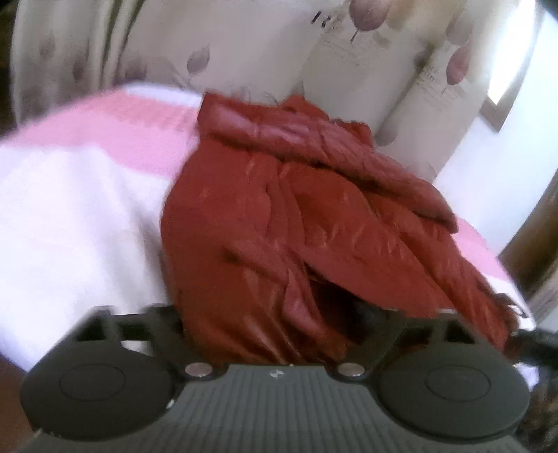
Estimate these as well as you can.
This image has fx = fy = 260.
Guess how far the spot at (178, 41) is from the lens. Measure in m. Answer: ~0.465 metres
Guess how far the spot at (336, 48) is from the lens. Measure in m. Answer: ~0.485 metres
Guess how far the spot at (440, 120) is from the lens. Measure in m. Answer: ~0.555 metres
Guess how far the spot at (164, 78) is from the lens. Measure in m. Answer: ~0.527 metres
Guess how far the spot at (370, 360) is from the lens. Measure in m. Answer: ~0.064 metres
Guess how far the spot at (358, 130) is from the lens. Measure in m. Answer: ~0.544 metres
